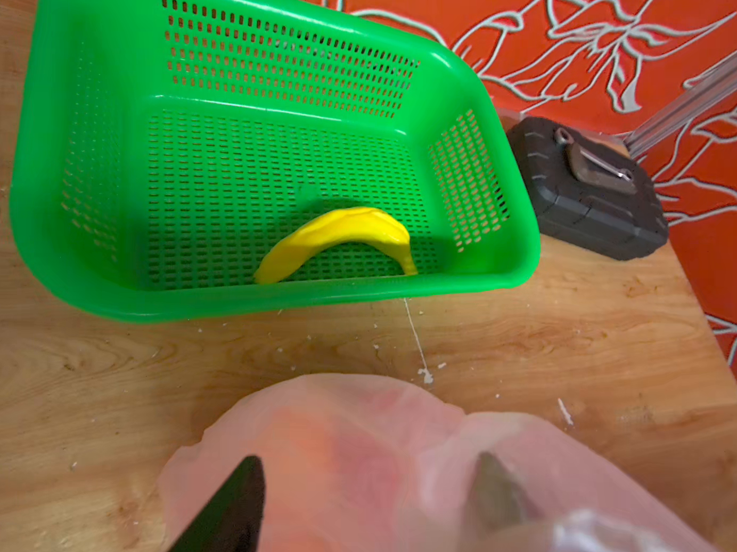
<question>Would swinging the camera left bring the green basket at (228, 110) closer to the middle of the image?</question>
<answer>yes</answer>
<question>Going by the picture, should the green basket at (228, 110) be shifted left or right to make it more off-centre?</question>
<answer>left</answer>
